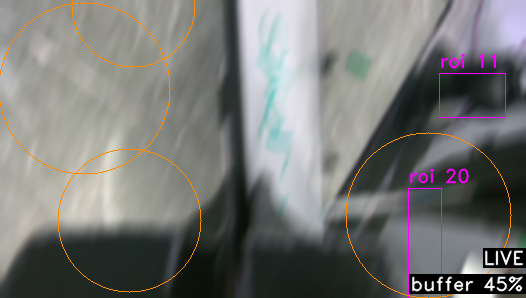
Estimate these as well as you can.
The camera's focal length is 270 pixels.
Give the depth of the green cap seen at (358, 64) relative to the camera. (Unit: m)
Roughly 0.440 meters.
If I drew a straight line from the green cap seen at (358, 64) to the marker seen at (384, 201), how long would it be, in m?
Roughly 0.282 meters.
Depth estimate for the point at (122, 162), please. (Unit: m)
Roughly 0.309 meters.
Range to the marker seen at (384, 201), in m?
Roughly 0.235 meters.
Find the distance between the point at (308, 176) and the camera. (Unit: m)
Roughly 0.272 meters.
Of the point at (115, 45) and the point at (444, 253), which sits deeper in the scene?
The point at (444, 253).
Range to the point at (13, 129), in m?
Roughly 0.267 meters.
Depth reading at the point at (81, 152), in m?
Roughly 0.291 meters.
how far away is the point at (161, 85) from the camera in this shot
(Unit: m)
Roughly 0.322 meters.
